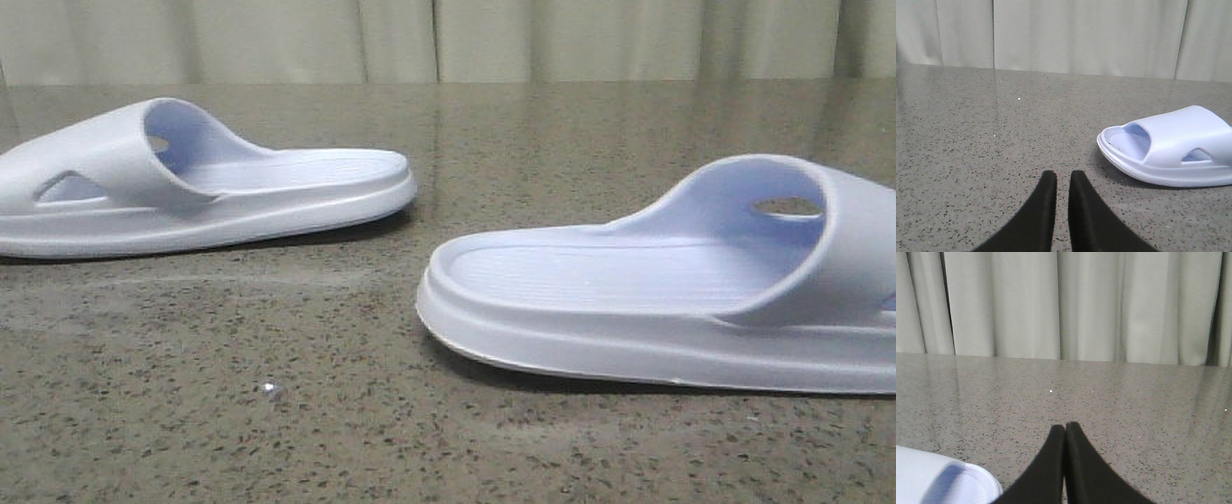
What's the remaining forward stroke to the slipper at (x=1169, y=150) in centimetres? -> 12.2 cm along the approach axis.
What lateral offset separates the slipper at (x=1169, y=150) from the gripper's fingertips in centimetres? -> Probably 10.2 cm to the right.
